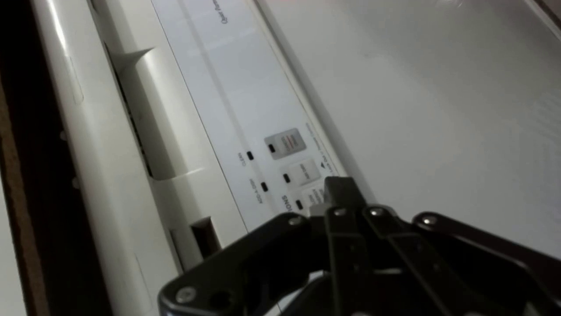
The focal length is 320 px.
A horizontal line sweeps up the photo from the bottom edge. Which of the grey button at column 285, row 143 or the light button at column 312, row 195 does it touch first?

the light button

For a person standing where the camera is and facing the same way, which hand, right or left, is farther from the white washing machine at column 421, row 110?

left

In pixel coordinates with the origin at the top-left and y increasing downward, which has the larger y value: the light button at column 312, row 195 or the grey button at column 285, row 143?

the light button

